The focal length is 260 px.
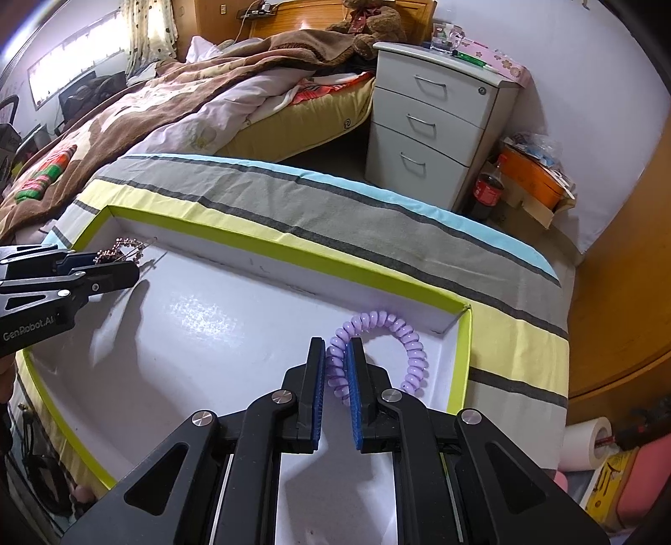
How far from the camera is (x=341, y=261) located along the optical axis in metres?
0.121

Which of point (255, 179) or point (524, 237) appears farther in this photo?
point (524, 237)

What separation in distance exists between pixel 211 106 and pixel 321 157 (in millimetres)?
645

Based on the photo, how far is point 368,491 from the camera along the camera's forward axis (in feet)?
0.300

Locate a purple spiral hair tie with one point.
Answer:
(403, 331)

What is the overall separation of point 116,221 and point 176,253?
84mm

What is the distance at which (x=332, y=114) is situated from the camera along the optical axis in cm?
67.9

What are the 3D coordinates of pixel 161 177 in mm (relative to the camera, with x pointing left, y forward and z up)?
(184, 215, 112)

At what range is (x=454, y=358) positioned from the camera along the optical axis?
108 millimetres

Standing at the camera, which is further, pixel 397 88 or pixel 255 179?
pixel 397 88

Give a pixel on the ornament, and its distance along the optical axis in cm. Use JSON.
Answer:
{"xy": [122, 247], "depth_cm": 16.1}

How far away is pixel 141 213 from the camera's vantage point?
0.143m

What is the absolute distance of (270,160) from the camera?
66.0cm

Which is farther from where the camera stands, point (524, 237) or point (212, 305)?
point (524, 237)

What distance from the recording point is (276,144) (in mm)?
635

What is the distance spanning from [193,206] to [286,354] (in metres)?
0.150

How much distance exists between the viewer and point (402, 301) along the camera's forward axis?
0.410 ft

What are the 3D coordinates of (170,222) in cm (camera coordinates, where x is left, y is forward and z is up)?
(10.5, 14.0, 3.8)

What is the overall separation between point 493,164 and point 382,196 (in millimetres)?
795

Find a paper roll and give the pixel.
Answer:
(587, 440)
